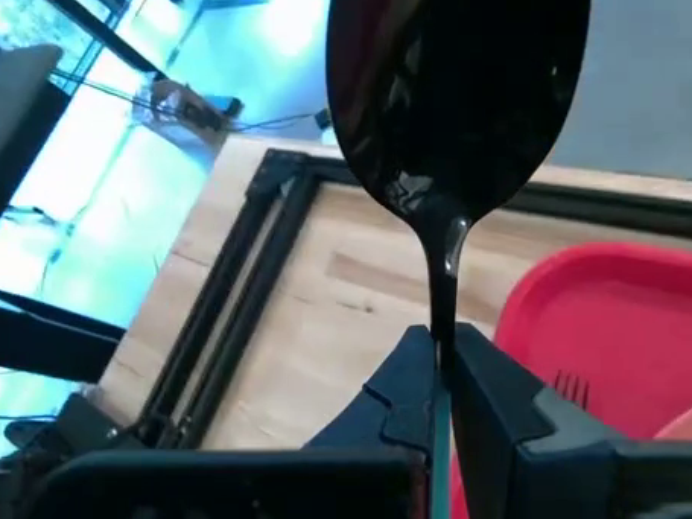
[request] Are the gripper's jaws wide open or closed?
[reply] The gripper's jaws are closed.
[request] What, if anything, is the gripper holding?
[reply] A dark, shiny spoon
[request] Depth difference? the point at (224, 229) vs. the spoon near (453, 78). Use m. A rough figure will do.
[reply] 0.49 m
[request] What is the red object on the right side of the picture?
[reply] It is a red plate or shallow tray with rounded corners.
